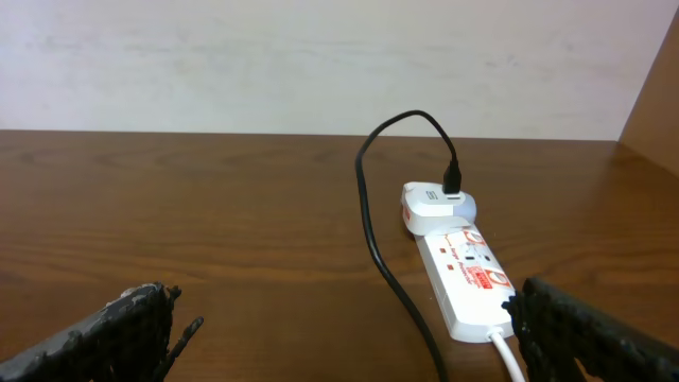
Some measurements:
The white adapter @ (468,277) is at a depth of 29.1cm.
Relative to the jaws, the side-to-side position of the white adapter @ (468,277) is 11.1cm right.
